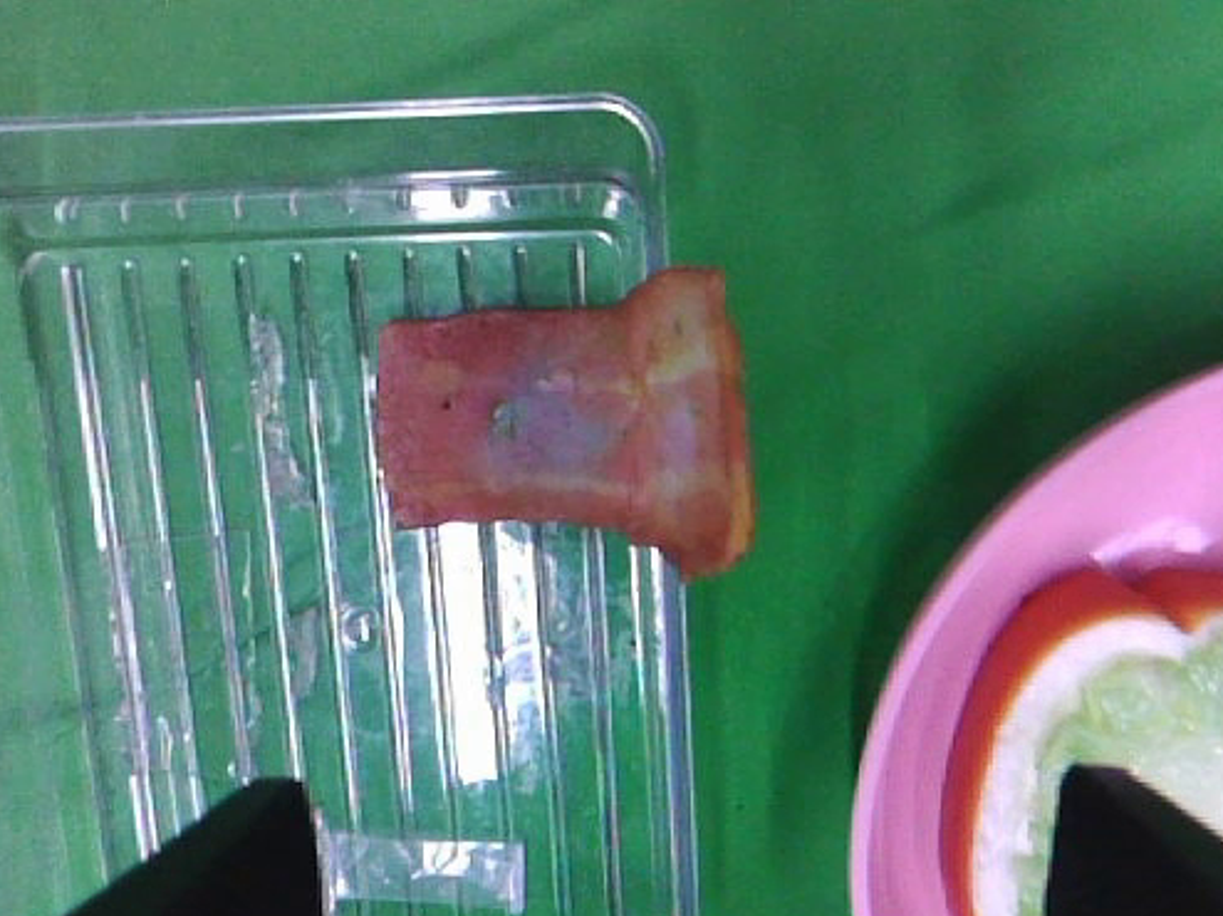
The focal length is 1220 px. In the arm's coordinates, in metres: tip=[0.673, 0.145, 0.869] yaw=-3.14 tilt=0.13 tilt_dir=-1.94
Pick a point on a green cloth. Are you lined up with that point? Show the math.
Green cloth: at (991, 219)
Going straight down, the gripper lands at: (638, 530)
Offset right in the image: about 0.069 m
Offset up in the image: about 0.064 m
Image right, in the arm's axes = (cos(yaw), sin(yaw)) = (cos(-3.14), sin(-3.14)) = (-1.000, -0.002)
Image up, in the arm's axes = (-sin(yaw), cos(yaw)) = (0.002, -1.000)
Move = offset right * image right + offset up * image up = 0.069 * (-1.000, -0.002) + 0.064 * (0.002, -1.000) = (-0.069, -0.064) m
Target = tip + move = (0.673, 0.145) + (-0.069, -0.064) = (0.604, 0.081) m
Distance to move = sqrt((-0.069)^2 + (-0.064)^2) = 0.094 m
Lined up (within 0.02 m)? 0.094 >= 0.02, so no
